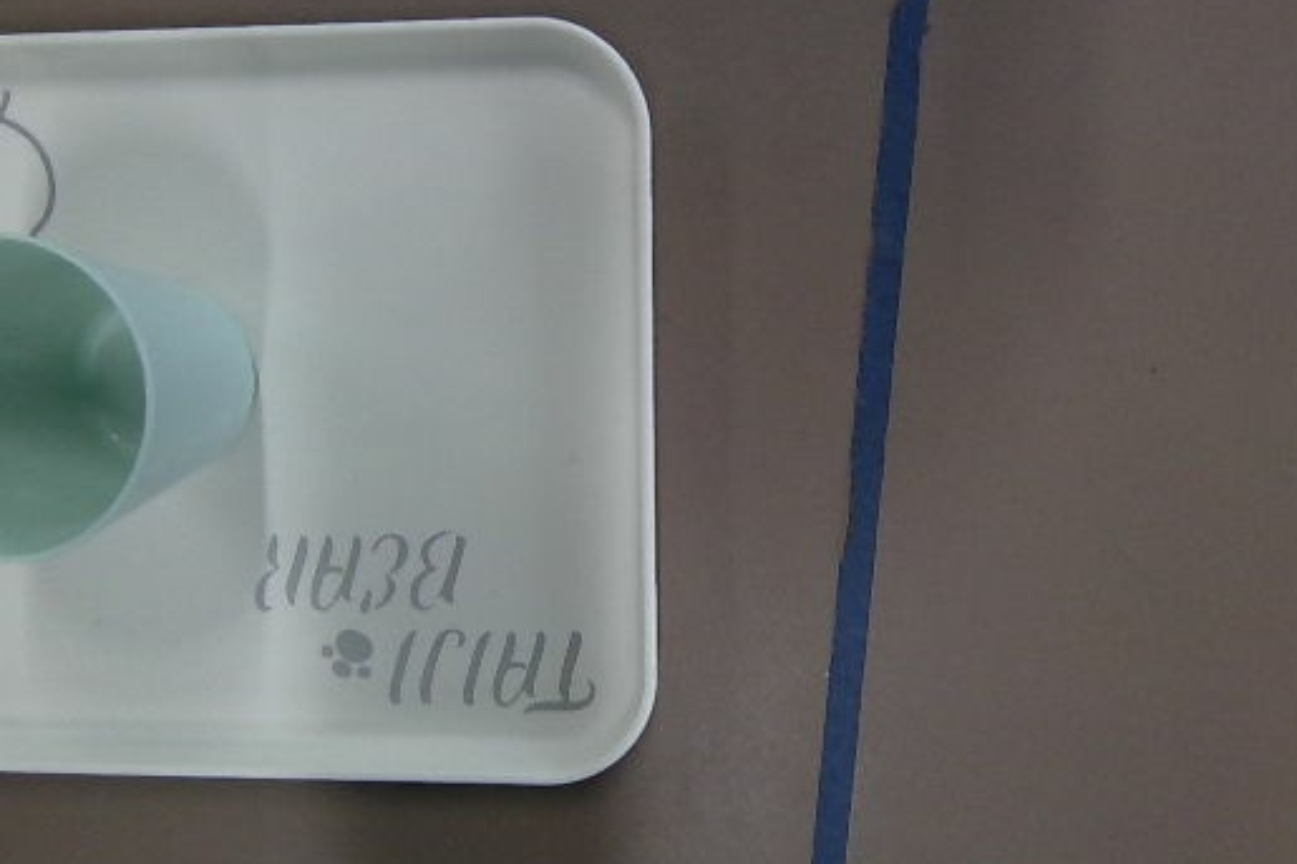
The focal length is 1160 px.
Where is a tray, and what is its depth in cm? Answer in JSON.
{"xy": [401, 585], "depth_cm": 35.3}
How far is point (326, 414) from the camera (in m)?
0.351
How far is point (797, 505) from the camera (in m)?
0.343
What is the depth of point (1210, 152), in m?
0.326
